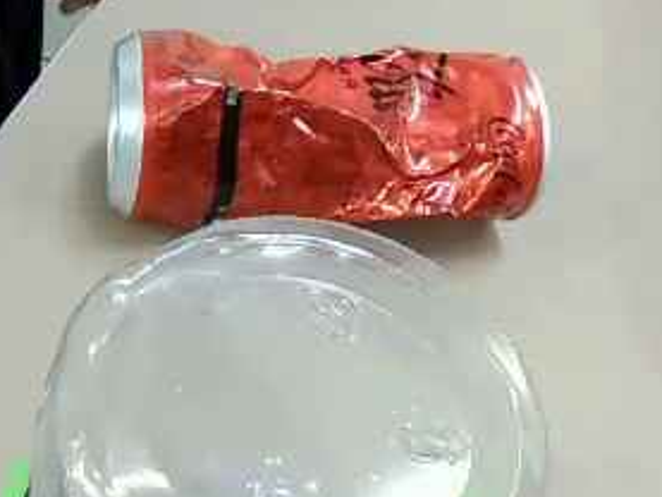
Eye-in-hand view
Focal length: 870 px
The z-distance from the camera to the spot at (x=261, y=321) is 0.125 metres.
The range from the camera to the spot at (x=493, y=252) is 0.270 metres.
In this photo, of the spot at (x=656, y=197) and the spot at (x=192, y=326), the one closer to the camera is the spot at (x=192, y=326).
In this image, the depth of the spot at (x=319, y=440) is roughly 0.113 metres.
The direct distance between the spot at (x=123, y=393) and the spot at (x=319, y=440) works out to 0.027 metres.
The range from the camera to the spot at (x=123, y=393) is 0.113 metres.
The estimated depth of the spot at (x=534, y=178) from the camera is 0.248 metres.
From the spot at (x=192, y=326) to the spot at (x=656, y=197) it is 0.237 metres.
